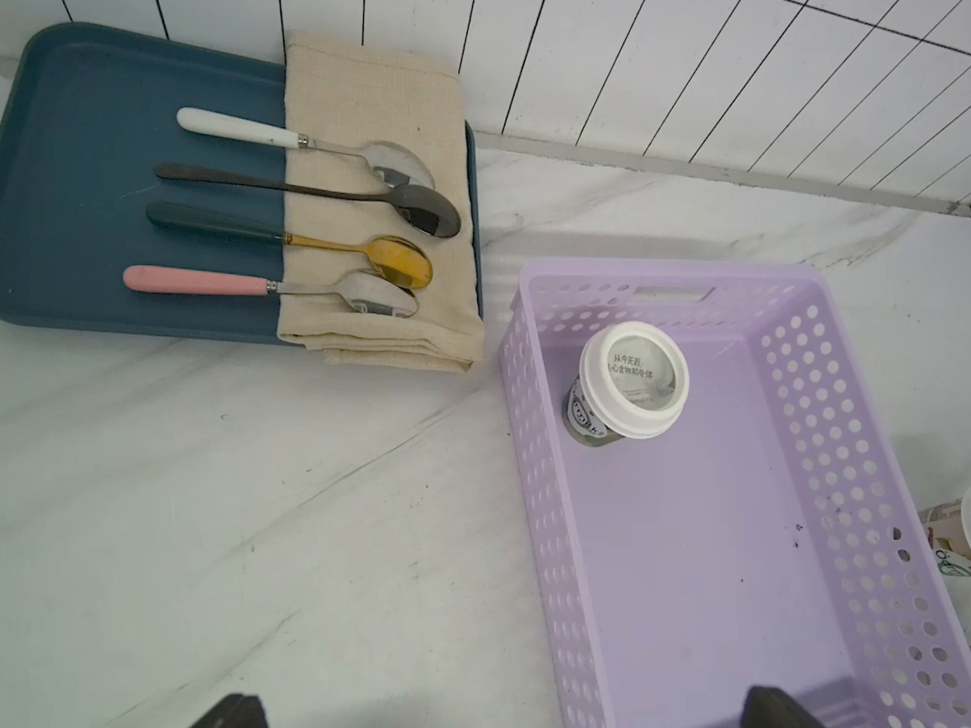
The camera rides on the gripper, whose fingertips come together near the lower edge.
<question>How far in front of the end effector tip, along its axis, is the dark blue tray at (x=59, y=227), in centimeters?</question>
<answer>roughly 27.3 centimeters</answer>
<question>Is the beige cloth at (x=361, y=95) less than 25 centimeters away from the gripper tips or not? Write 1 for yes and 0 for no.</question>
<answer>0</answer>
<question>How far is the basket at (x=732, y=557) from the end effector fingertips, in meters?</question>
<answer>roughly 0.343 meters</answer>
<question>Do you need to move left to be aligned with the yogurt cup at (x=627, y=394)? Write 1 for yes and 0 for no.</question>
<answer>0</answer>
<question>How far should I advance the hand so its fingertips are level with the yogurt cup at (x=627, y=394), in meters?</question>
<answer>roughly 0.228 meters</answer>
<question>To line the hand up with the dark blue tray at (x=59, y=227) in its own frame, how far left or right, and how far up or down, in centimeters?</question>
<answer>left by 26.7 centimeters; up by 4.7 centimeters</answer>
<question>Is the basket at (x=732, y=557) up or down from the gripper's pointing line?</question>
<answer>down</answer>
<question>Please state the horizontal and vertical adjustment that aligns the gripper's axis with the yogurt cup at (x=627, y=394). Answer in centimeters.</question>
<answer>right by 8.9 centimeters; down by 4.0 centimeters</answer>
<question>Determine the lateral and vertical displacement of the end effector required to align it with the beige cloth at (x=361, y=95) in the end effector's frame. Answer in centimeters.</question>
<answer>left by 9.4 centimeters; up by 12.2 centimeters</answer>
